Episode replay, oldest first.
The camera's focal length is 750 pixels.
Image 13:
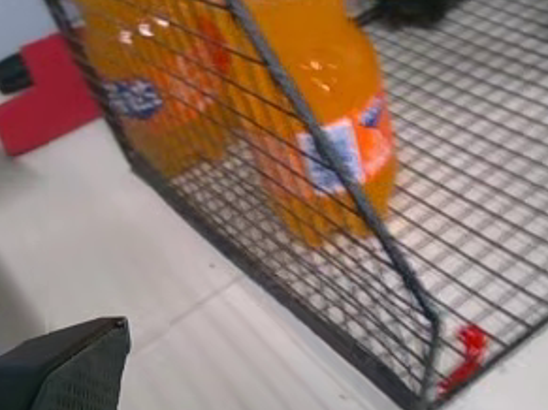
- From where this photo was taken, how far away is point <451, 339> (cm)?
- 27.6 centimeters.
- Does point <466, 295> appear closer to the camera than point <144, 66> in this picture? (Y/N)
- Y.
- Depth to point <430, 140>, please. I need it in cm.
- 37.7 centimeters.
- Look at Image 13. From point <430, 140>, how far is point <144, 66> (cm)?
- 14.6 centimeters.
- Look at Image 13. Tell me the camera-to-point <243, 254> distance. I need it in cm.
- 34.7 centimeters.
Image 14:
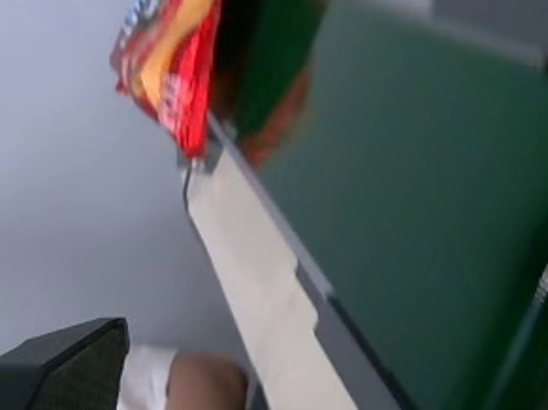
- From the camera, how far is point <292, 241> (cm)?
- 24.1 centimeters.
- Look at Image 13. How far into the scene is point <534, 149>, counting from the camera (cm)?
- 34.8 centimeters.
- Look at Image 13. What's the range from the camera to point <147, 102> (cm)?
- 38.3 centimeters.
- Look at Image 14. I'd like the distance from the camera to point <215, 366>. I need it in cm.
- 83.2 centimeters.
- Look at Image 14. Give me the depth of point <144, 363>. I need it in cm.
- 86.0 centimeters.
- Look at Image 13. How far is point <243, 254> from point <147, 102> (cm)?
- 9.6 centimeters.
